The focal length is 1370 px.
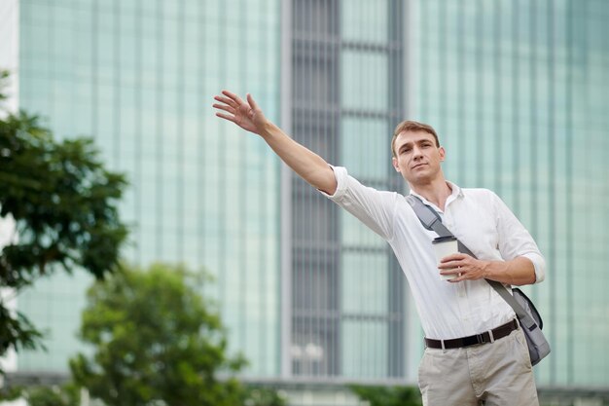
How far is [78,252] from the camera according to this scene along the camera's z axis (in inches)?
945

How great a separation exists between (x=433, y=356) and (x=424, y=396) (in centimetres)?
18

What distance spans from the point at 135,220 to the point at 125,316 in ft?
77.5

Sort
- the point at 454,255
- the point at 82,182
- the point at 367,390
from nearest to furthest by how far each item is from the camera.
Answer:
1. the point at 454,255
2. the point at 82,182
3. the point at 367,390

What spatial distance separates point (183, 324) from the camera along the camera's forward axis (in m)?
54.3

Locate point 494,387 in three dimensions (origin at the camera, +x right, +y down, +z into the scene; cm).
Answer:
(82, 79, 590)

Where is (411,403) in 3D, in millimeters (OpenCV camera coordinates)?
(5004, 9329, 63969)

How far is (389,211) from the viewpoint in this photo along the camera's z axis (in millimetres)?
6156

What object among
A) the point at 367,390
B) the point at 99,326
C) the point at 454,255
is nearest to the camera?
the point at 454,255

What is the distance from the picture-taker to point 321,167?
6008 mm

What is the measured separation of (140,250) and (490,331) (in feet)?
240

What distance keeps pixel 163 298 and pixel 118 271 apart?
97.9ft

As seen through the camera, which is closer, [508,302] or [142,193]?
[508,302]

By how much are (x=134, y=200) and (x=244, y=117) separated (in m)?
73.7

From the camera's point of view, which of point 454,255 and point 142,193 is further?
point 142,193

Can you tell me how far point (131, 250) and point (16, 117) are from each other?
53947 mm

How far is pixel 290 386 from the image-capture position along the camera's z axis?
78.8m

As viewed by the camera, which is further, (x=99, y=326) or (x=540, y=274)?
(x=99, y=326)

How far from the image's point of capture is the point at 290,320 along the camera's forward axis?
79.4 metres

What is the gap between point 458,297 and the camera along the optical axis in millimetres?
5941

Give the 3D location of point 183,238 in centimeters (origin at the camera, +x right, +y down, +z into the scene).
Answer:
(-703, 203, 7975)

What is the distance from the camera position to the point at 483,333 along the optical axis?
232 inches

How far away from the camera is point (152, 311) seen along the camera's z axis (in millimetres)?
54281
